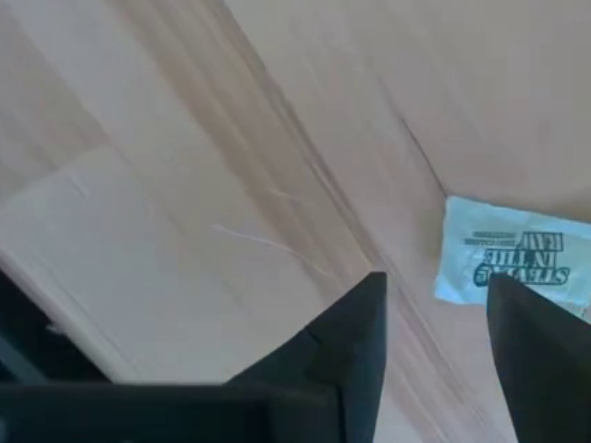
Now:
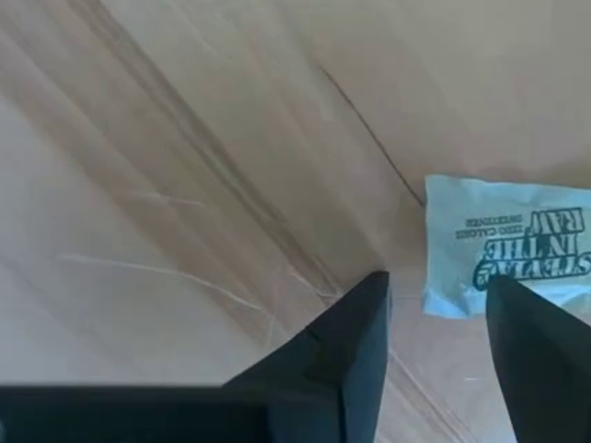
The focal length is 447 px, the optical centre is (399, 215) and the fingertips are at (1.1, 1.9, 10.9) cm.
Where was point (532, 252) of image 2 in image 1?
[520, 262]
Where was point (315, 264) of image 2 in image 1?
[376, 249]
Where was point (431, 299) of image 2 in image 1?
[441, 287]
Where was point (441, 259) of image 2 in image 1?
[451, 258]
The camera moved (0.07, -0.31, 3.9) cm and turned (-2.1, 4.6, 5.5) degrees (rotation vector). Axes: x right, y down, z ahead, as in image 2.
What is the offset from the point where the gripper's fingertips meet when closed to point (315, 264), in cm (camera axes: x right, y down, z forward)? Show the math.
In image 1: (376, 249)
Lens distortion: small
With the camera's turn undone = (376, 249) rotated by (2.1, -4.6, -5.5) degrees = (343, 237)
Disparity in x = 343 - 315 = 28 px
Pixels from centre = 343 - 399 = -56 px
Depth = (focal length * move right - pixels from centre * move ahead) / disparity = (447 * 0.07 - (-56) * 3.9) / 28 = (31.29 - (-218.4)) / 28 = 249.69 / 28 = 8.9 cm
Right of the camera = (x - centre x) * depth / focal length = (315 - 399) * 8.9 / 447 = -1.7 cm
Down from the camera = (y - centre y) * depth / focal length = (264 - 215) * 8.9 / 447 = 1.0 cm
Offset = (right, down, depth) - fingertips = (-1.7, 1.0, 8.9) - (1.1, 1.9, 10.9) = (-2.8, -0.9, -2.0) cm
Between the fingers? maybe
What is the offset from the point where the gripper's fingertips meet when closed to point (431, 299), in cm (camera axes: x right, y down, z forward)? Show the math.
In image 1: (441, 287)
Lens distortion: small
With the camera's turn undone = (441, 287) rotated by (2.1, -4.6, -5.5) degrees = (411, 267)
Disparity in y = 267 - 299 = -32 px
Pixels from centre = 267 - 215 = 52 px
Depth = (focal length * move down - pixels from centre * move ahead) / disparity = (447 * (-0.31) - 52 * 3.9) / (-32) = (-138.57 - 202.8) / (-32) = -341.37 / (-32) = 10.7 cm
Right of the camera = (x - centre x) * depth / focal length = (431 - 399) * 10.7 / 447 = 0.8 cm
Down from the camera = (y - centre y) * depth / focal length = (299 - 215) * 10.7 / 447 = 2.0 cm
Offset = (right, down, depth) - fingertips = (0.8, 2.0, 10.7) - (1.1, 1.9, 10.9) = (-0.3, 0.1, -0.2) cm
Between the fingers? yes
